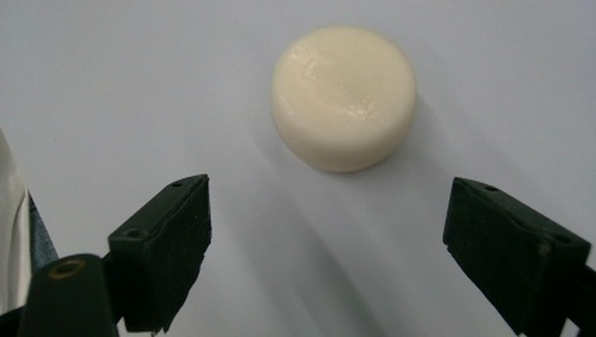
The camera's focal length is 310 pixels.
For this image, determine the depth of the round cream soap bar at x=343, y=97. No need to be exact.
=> About 5 inches
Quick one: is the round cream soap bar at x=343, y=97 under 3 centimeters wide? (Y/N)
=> N
